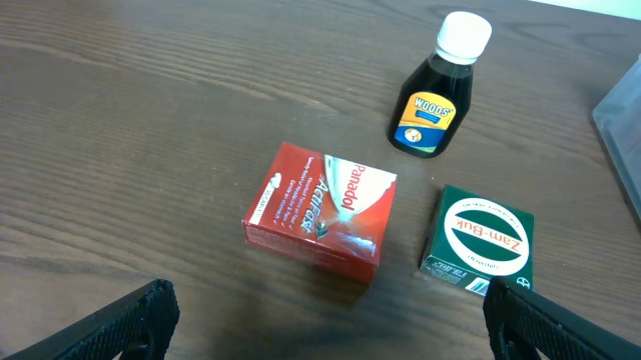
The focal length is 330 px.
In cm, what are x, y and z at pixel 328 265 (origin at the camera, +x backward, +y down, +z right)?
(-21.0, 5.5, 0.3)

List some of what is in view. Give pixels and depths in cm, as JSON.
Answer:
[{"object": "bottle", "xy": [433, 100], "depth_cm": 23.6}, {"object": "green box", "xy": [480, 240], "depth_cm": 21.0}, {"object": "smooth white cap", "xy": [466, 33], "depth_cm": 20.2}, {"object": "red box", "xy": [321, 212], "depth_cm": 20.6}]

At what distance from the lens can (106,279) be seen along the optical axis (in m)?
0.200

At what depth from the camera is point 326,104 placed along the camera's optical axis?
313 millimetres

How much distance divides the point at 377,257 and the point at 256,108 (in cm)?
18.2

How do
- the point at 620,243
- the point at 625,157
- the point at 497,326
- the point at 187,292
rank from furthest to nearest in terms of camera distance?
the point at 625,157 → the point at 620,243 → the point at 187,292 → the point at 497,326

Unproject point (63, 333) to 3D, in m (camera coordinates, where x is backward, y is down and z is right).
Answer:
(-0.062, 0.030, -0.050)

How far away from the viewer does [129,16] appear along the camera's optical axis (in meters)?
0.375

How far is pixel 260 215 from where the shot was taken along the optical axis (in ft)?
0.659

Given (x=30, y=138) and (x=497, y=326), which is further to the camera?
(x=30, y=138)

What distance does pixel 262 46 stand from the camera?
36.2cm

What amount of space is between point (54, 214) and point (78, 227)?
2.2 centimetres

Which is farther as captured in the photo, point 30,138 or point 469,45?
point 30,138

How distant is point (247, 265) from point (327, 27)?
311mm

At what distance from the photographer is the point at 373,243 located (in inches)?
7.78

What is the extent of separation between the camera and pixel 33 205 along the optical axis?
0.225m

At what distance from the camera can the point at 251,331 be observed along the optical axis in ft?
0.623

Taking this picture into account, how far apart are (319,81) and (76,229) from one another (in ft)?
0.792
